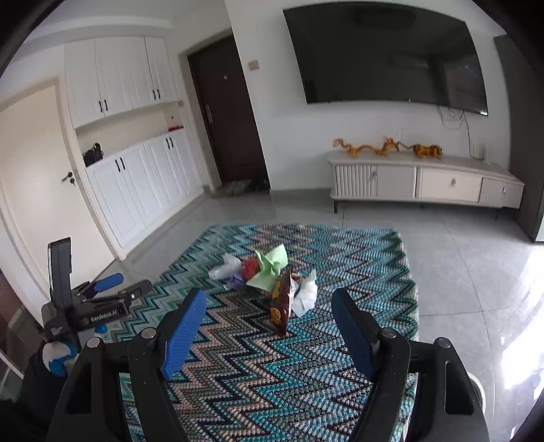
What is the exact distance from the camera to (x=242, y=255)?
0.509 m

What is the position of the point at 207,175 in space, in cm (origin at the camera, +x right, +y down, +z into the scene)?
(-80.3, -80.1, 258.8)

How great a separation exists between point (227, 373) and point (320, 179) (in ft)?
5.459

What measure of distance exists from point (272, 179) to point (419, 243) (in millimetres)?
1348

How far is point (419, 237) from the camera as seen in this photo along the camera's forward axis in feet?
3.489

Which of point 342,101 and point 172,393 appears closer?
point 172,393

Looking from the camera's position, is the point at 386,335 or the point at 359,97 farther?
the point at 359,97

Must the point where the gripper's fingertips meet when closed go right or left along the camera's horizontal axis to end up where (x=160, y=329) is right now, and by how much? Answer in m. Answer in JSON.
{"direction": "left", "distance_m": 0.048}

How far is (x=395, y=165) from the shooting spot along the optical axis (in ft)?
3.727

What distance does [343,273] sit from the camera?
38.5 cm

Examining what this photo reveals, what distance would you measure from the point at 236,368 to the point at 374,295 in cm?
25.7

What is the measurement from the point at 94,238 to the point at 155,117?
161.0 centimetres

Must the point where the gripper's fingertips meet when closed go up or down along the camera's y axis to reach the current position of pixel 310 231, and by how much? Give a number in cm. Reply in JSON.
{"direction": "up", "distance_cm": 4.9}

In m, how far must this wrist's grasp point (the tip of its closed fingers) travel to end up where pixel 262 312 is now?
0.244

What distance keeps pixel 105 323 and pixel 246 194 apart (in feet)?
6.937

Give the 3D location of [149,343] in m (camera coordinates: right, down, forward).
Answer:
(-0.047, 0.042, 0.065)

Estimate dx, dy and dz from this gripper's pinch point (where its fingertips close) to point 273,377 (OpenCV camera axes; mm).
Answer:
(6, 161, 117)

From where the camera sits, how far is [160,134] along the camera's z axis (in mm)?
1982

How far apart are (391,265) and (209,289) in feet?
1.243

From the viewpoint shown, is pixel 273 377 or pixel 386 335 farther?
pixel 273 377

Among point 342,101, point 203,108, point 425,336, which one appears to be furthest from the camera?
point 203,108

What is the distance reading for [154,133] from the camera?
2.044m

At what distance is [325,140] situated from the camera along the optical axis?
147.3 cm

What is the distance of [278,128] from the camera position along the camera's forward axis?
1.570 meters

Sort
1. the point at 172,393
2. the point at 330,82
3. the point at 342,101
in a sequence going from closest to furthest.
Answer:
the point at 172,393
the point at 330,82
the point at 342,101

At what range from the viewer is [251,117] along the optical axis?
2.105 metres

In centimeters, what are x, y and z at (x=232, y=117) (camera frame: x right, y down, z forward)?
(-42.8, -142.9, 219.5)
